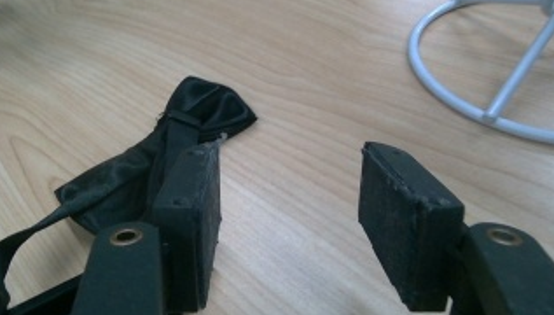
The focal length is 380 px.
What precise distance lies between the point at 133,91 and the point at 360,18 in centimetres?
15.2

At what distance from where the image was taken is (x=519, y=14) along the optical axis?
0.235 meters

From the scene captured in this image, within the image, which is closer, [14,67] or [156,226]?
[156,226]

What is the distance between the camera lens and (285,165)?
174 mm

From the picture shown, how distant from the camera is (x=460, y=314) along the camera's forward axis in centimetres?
7.2

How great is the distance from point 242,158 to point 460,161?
9.6 cm

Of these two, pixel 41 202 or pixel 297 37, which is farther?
pixel 297 37

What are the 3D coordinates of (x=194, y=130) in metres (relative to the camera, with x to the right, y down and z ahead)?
(-0.037, -0.012, 0.169)

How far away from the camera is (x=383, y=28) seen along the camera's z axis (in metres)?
0.239

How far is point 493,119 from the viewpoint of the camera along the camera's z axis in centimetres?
17.2

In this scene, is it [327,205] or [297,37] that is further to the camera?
[297,37]

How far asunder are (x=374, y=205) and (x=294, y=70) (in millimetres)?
141

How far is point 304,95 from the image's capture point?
0.205 metres

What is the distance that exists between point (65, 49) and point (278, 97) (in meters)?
0.169

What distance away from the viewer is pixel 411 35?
225 mm

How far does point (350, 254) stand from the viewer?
142 millimetres

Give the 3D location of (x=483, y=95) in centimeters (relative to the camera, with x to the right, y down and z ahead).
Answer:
(10.2, -3.1, 19.1)
